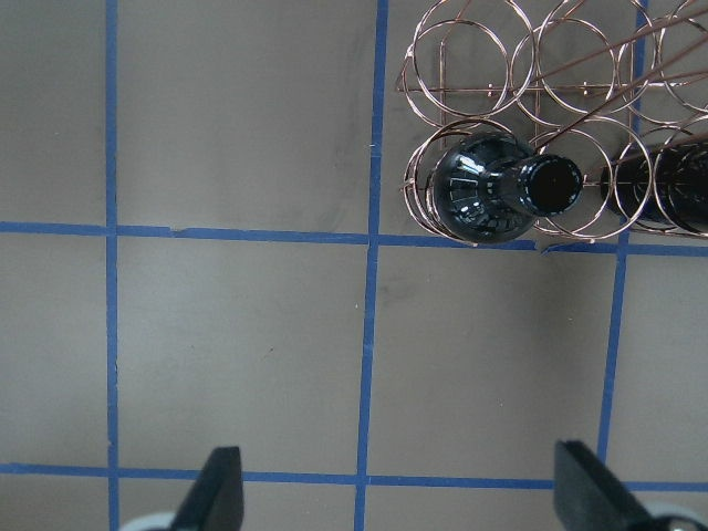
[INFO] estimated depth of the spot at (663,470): 20.1 inches.
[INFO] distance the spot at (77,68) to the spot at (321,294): 11.9 inches.
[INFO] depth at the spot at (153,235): 18.8 inches.
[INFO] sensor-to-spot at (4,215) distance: 18.6 inches.
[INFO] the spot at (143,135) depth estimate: 18.4 inches.
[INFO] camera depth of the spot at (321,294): 19.1 inches.
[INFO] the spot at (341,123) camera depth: 18.4 inches.
